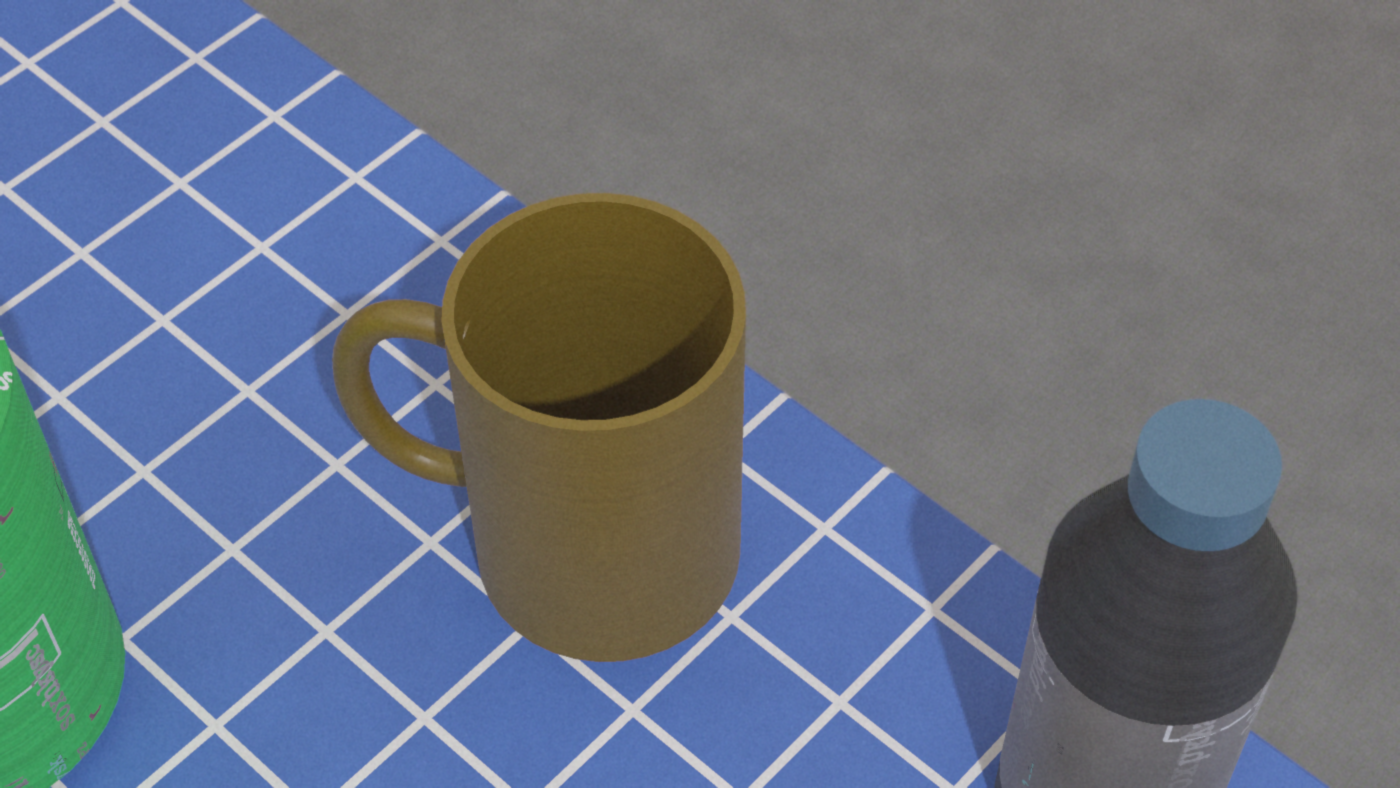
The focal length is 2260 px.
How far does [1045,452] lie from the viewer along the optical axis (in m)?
1.802

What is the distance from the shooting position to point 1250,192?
1.966m

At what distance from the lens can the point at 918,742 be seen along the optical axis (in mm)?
610

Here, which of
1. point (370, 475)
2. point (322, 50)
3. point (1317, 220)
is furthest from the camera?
point (322, 50)

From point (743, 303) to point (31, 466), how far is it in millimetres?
175

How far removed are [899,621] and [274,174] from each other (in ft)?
0.843

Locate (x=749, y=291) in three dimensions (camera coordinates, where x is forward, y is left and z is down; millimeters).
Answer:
(1901, -42, -86)

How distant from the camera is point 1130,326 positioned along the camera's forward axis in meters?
1.878

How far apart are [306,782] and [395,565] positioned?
7.1 cm

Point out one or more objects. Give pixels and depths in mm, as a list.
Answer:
- bottle [1157,615]: 485 mm

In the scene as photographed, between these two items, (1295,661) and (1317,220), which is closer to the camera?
(1295,661)

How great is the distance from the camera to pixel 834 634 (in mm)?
630

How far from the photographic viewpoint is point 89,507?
65.6 centimetres

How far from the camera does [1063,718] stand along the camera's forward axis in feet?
1.720

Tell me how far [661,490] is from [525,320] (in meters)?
0.073

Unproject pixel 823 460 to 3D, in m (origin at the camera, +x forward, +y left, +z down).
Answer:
(0.665, -0.036, 0.020)

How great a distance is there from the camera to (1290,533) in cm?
175.6

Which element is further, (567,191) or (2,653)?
(567,191)
